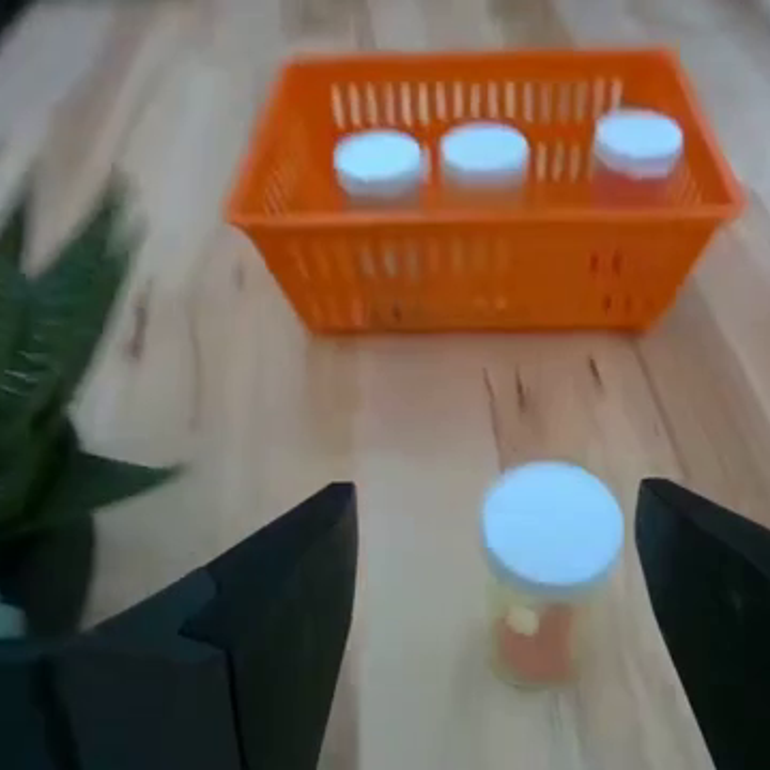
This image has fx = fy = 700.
Suppose the robot wants the pill bottle at pixel 552,512 to leave its view as fast as possible. Should it rotate the camera right or left?
a. left
b. right
Answer:
a
With the gripper at the image centre, which of its sides is less likely to bump the orange basket at pixel 557,264, right or left?
a. left
b. right
Answer:
a
